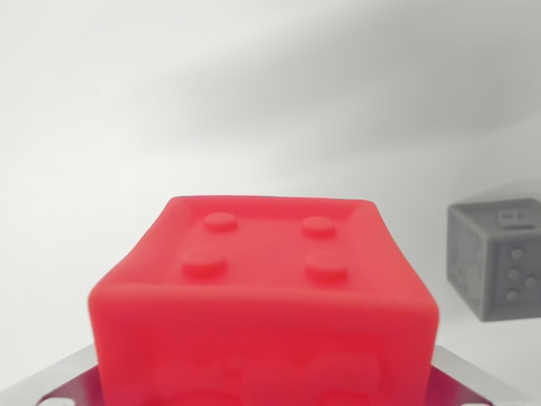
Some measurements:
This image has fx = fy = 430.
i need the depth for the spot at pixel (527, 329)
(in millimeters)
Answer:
301 millimeters
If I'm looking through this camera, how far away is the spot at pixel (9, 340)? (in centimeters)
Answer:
30.7 centimeters
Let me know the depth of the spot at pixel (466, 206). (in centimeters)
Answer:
27.2 centimeters
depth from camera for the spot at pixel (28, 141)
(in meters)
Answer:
0.265 meters
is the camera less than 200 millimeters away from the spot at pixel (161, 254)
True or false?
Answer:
true
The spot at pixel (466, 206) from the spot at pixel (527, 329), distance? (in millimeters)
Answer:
106 millimeters
